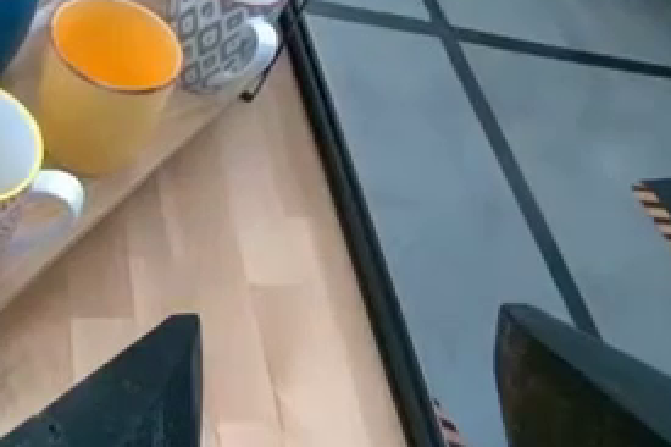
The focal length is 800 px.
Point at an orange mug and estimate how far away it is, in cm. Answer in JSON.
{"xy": [113, 54], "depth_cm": 50.8}
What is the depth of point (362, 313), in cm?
63.3
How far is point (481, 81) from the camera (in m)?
2.31
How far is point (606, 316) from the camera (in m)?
1.94
